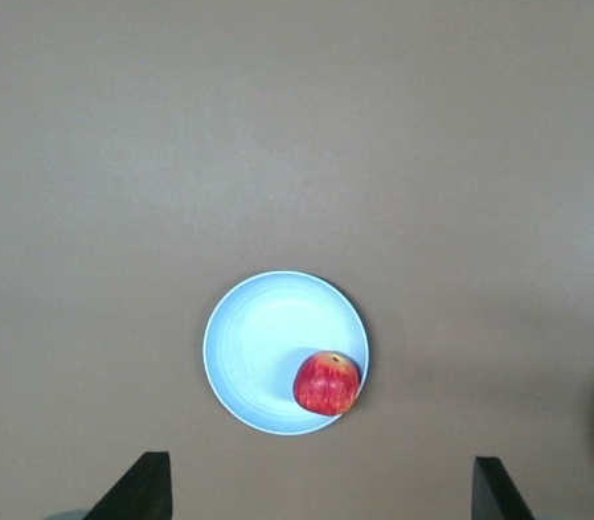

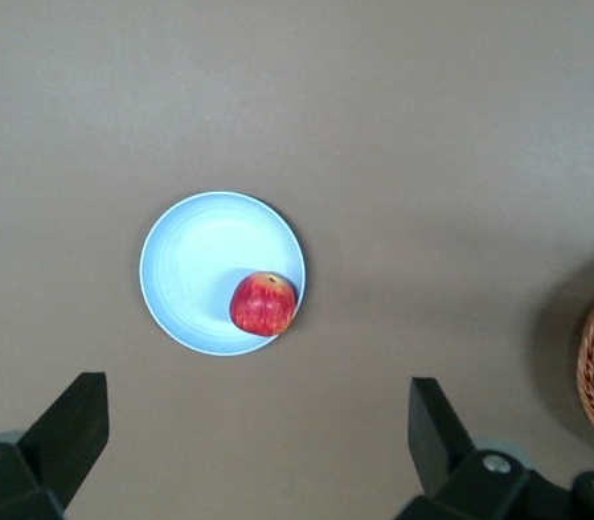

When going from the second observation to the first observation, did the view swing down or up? up
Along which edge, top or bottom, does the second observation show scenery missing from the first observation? bottom
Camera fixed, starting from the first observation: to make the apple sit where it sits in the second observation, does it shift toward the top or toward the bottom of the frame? toward the top
